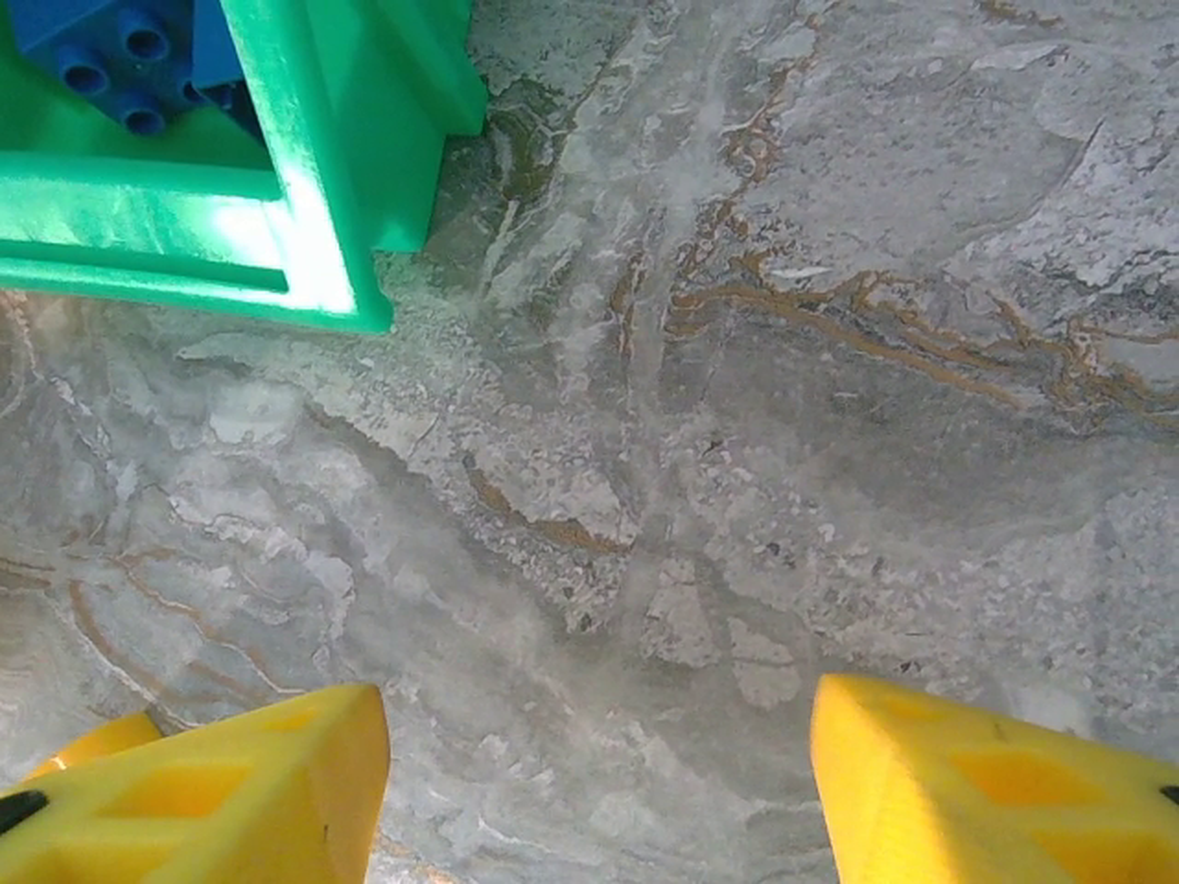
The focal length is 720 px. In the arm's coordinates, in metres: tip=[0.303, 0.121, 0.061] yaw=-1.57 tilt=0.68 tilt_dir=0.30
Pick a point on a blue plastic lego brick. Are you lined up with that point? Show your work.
Blue plastic lego brick: pixel (116, 54)
Going straight down, the gripper lands at: (655, 676)
Offset right in the picture: about -0.113 m
Offset up in the picture: about 0.137 m
Picture right, in the arm's axes = (cos(yaw), sin(yaw)) = (cos(-1.57), sin(-1.57)) = (0.001, -1.000)
Picture up, in the arm's axes = (-sin(yaw), cos(yaw)) = (1.000, 0.001)
Move = offset right * picture right + offset up * picture up = -0.113 * (0.001, -1.000) + 0.137 * (1.000, 0.001) = (0.137, 0.113) m
Target = tip + move = (0.303, 0.121) + (0.137, 0.113) = (0.440, 0.234) m
Distance to move = sqrt(0.137^2 + 0.113^2) = 0.178 m
Lined up (within 0.02 m)? 0.178 >= 0.02, so no
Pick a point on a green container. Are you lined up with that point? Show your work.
Green container: pixel (198, 216)
Going straight down, the gripper lands at: (655, 676)
Offset right in the picture: about -0.071 m
Offset up in the picture: about 0.083 m
Picture right, in the arm's axes = (cos(yaw), sin(yaw)) = (cos(-1.57), sin(-1.57)) = (0.001, -1.000)
Picture up, in the arm's axes = (-sin(yaw), cos(yaw)) = (1.000, 0.001)
Move = offset right * picture right + offset up * picture up = -0.071 * (0.001, -1.000) + 0.083 * (1.000, 0.001) = (0.083, 0.071) m
Target = tip + move = (0.303, 0.121) + (0.083, 0.071) = (0.386, 0.192) m
Distance to move = sqrt(0.083^2 + 0.071^2) = 0.109 m
Lined up (within 0.02 m)? 0.109 >= 0.02, so no
